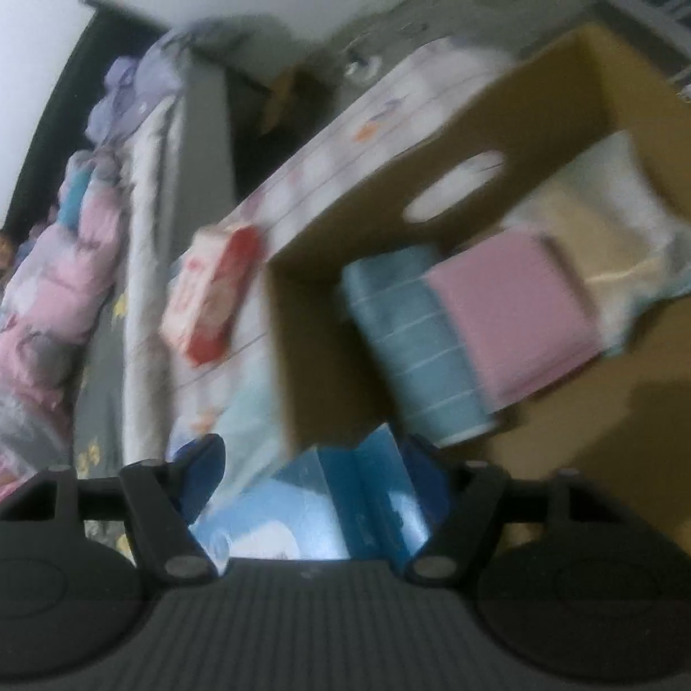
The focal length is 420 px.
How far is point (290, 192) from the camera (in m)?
0.53
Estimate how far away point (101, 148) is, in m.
1.30
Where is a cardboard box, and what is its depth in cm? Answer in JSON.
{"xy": [660, 421], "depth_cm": 18.5}
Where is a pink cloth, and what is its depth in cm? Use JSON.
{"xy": [525, 329], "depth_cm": 24.6}
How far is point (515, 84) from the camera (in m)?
0.18
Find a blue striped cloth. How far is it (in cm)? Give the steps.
Pixel: (400, 316)
Edge pixels: (384, 254), (448, 444)
Size in the image = √((448 - 384)² + (444 - 254)²) = 200 px
True size ≈ 14.5 cm
Distance = focal length · true size / size in the image = 420 · 14.5 / 200 = 30.4 cm
